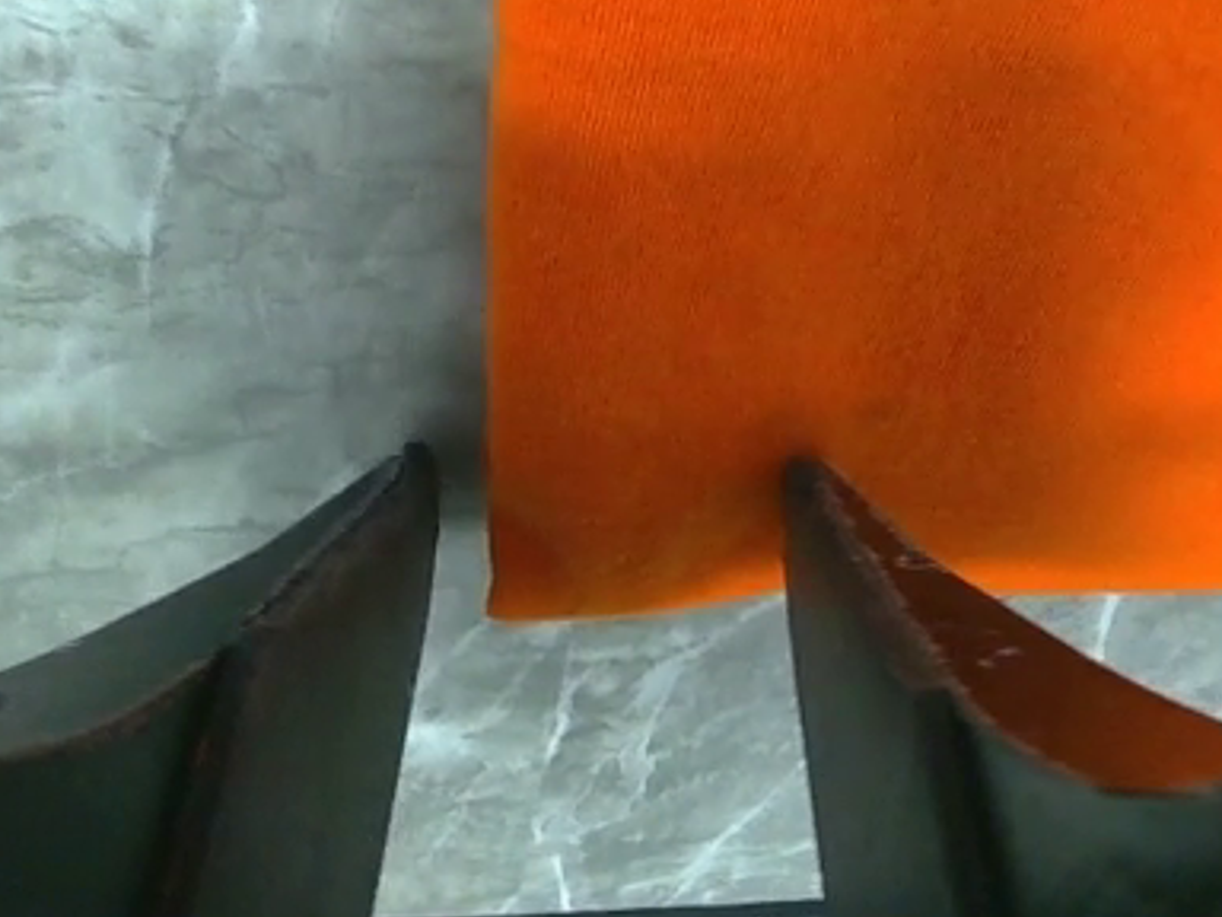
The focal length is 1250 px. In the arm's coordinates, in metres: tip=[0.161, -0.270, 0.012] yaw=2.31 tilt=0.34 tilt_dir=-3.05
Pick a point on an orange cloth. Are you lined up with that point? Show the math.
Orange cloth: pixel (1086, 11)
Going straight down, the gripper lands at: (604, 484)
Offset right in the image: about 0.047 m
Offset up in the image: about 0.057 m
Image right, in the arm's axes = (cos(yaw), sin(yaw)) = (cos(2.31), sin(2.31)) = (-0.674, 0.739)
Image up, in the arm's axes = (-sin(yaw), cos(yaw)) = (-0.739, -0.674)
Move = offset right * image right + offset up * image up = 0.047 * (-0.674, 0.739) + 0.057 * (-0.739, -0.674) = (-0.074, -0.004) m
Target = tip + move = (0.161, -0.270) + (-0.074, -0.004) = (0.087, -0.274) m
Distance to move = sqrt((-0.074)^2 + (-0.004)^2) = 0.074 m
Lined up (within 0.02 m)? 0.074 >= 0.02, so no
